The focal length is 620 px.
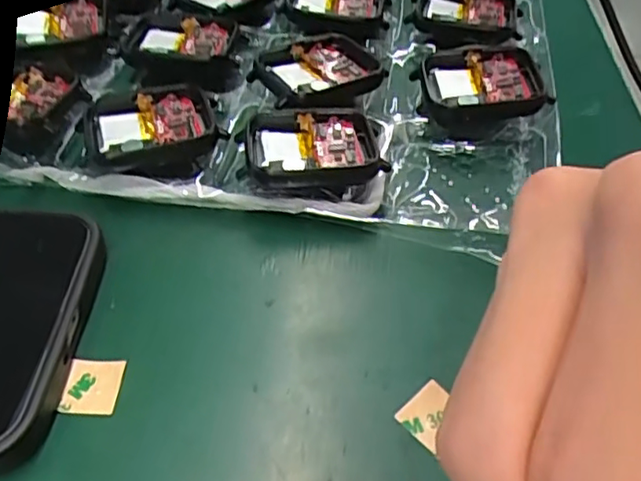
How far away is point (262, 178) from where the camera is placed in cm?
19.4

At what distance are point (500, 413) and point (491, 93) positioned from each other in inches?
5.96

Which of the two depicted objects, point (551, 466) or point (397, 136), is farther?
point (397, 136)

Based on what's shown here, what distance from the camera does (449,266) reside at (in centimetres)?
19.2

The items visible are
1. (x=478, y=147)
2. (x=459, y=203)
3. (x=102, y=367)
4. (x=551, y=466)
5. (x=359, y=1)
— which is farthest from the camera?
(x=359, y=1)

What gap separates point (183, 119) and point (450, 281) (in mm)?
107

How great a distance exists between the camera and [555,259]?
0.12m

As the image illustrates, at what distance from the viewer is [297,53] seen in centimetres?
24.9

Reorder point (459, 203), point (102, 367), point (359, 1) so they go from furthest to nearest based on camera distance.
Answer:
point (359, 1) → point (459, 203) → point (102, 367)

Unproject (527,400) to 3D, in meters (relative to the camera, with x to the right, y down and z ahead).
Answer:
(0.036, 0.028, 0.108)

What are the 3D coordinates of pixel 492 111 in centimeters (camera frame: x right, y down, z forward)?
(6.1, -4.6, 22.1)

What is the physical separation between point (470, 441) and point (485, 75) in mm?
165

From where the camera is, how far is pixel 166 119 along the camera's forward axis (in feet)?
0.72

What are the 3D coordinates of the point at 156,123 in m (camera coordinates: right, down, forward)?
(-0.057, -0.041, 0.218)

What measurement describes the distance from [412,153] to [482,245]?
49 millimetres

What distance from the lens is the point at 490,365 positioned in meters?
0.11

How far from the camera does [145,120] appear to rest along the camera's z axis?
0.22 meters

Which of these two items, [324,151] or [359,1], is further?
[359,1]

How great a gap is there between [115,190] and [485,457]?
14.1 centimetres

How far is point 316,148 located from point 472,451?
12.4cm

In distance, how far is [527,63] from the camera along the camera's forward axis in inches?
9.35

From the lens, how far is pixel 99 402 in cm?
15.9

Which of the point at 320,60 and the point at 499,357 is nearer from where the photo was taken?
the point at 499,357
